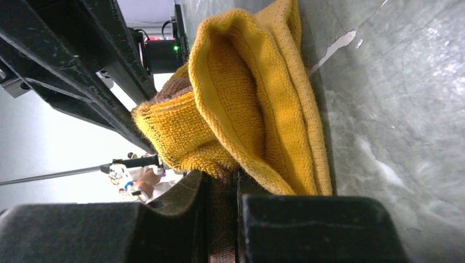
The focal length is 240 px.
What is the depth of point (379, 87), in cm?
6.3
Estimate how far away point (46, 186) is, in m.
2.25
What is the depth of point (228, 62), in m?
0.09
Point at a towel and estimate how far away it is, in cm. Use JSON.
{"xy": [244, 121], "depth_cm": 9.2}
